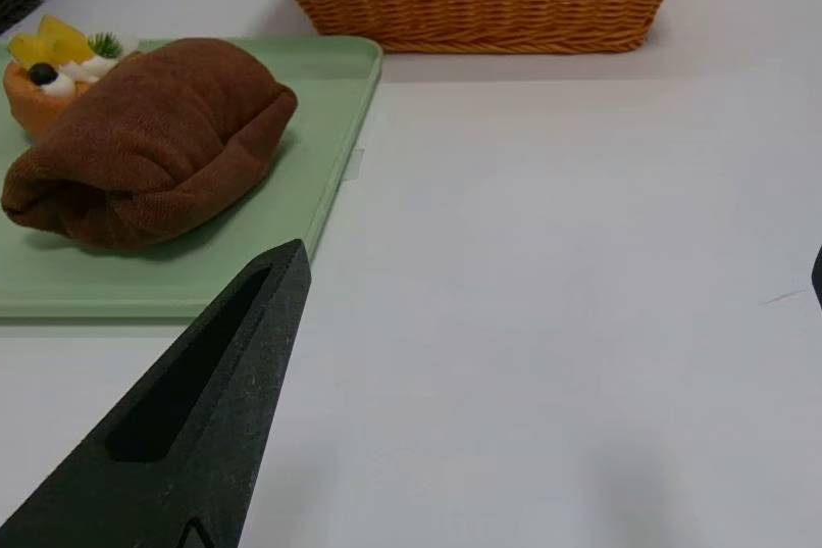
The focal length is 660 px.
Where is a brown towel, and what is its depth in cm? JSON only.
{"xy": [154, 153], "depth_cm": 26.0}
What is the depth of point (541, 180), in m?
0.332
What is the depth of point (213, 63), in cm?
31.0
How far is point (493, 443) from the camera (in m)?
0.216
